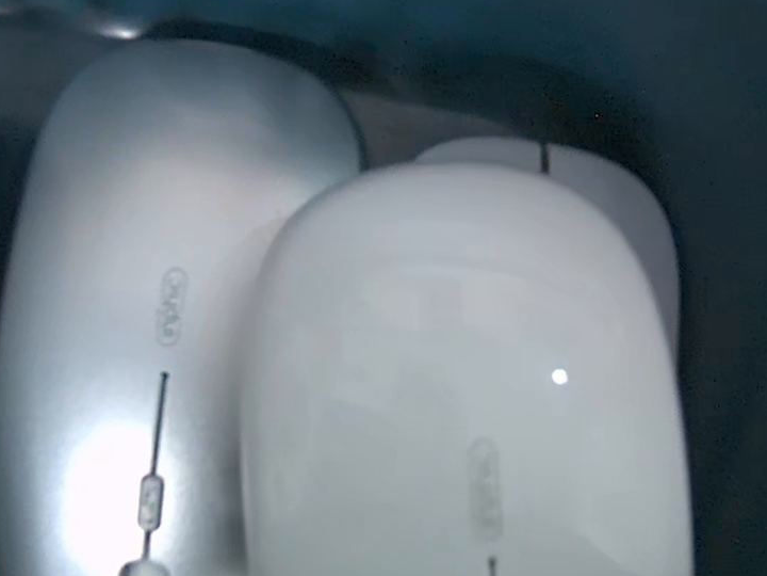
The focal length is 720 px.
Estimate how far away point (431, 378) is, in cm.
9.0
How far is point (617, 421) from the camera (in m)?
0.091
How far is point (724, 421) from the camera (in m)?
0.111
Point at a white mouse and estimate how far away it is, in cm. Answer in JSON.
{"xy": [464, 454], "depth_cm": 8.9}
